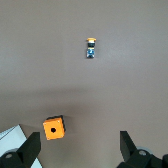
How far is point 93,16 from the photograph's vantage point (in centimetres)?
56.9

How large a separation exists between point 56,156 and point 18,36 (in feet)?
1.913

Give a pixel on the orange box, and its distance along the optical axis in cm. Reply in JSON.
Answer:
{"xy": [54, 128], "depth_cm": 58.3}

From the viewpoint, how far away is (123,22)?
566mm

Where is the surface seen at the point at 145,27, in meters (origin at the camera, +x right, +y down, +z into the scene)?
(0.260, -0.241, 0.564)

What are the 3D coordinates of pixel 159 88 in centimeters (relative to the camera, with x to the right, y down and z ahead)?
(33.7, 2.0, 59.2)

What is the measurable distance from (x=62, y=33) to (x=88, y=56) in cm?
15.2

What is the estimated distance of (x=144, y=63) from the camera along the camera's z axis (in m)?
0.582

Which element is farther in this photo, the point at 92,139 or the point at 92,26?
the point at 92,139

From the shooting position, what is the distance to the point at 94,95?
610 millimetres

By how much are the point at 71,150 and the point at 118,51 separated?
0.511m

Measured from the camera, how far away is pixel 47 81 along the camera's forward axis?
61.3 centimetres

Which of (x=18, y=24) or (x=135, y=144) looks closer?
(x=18, y=24)

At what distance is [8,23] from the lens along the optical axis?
1.940 ft

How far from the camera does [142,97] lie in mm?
601

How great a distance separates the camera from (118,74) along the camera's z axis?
0.594 m

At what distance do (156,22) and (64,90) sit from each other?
1.620 ft
